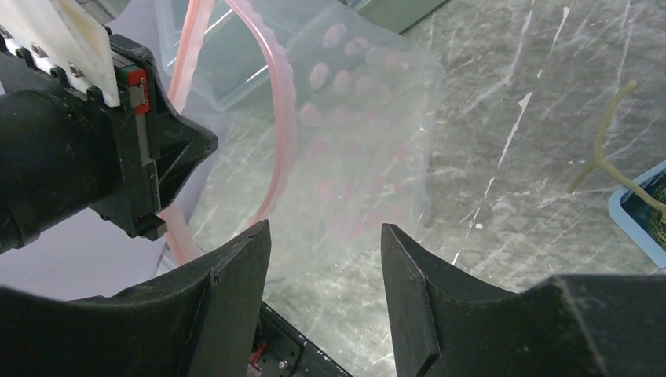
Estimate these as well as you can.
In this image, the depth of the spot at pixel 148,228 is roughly 0.179 m.
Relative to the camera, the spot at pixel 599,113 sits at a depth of 0.376 m.
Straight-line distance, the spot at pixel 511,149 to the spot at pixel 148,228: 0.397 m.
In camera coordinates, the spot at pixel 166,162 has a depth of 0.207 m.
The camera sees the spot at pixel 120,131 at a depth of 0.141 m.
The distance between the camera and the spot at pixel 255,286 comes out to 0.122 m.
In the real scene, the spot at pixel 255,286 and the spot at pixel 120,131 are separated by 0.087 m, point to point.
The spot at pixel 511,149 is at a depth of 0.415 m.
